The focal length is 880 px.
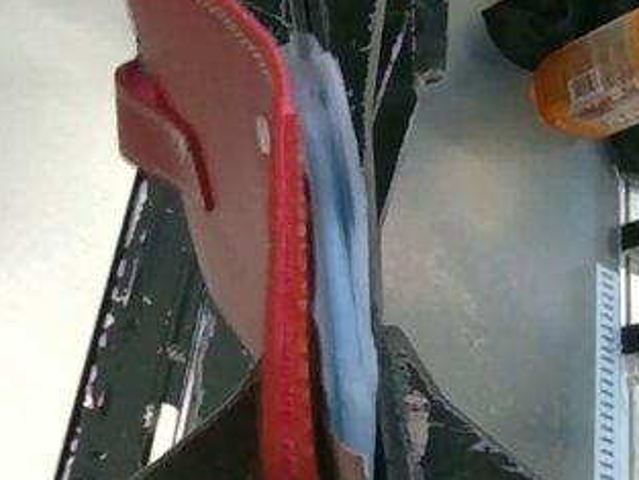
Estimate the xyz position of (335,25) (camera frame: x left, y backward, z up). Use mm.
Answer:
(-3, -167, 41)

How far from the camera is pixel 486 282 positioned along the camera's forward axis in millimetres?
744

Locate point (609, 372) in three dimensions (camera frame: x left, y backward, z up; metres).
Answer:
(-0.272, -0.819, -0.124)

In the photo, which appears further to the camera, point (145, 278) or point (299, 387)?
point (145, 278)

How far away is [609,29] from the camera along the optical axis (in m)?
0.79

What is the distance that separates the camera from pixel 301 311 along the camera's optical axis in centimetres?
10.0

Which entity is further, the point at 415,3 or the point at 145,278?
the point at 145,278

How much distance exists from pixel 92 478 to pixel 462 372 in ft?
1.03

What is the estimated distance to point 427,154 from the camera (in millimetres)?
744

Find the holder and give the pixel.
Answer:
(217,123)

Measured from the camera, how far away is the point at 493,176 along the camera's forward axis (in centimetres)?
78.8

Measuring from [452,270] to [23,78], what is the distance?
0.36 metres

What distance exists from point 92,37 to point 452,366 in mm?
360

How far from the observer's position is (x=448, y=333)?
69.9cm

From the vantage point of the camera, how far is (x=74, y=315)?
0.52 metres

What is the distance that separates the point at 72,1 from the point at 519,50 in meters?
0.45

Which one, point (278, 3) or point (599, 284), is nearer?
point (278, 3)

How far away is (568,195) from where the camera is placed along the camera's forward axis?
0.86 metres
